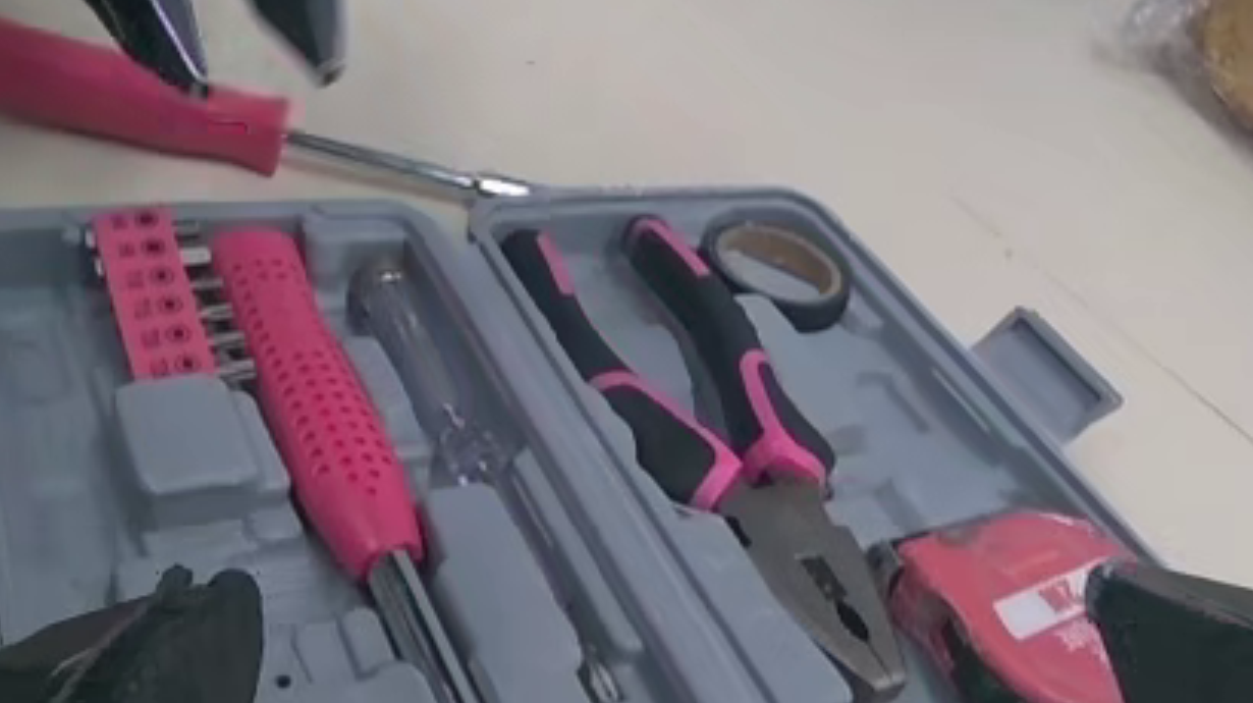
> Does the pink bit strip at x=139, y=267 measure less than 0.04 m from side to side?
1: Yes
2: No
1
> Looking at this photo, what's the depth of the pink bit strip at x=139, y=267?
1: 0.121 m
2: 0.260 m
2
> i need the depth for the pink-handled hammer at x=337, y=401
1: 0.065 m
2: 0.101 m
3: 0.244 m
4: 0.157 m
3
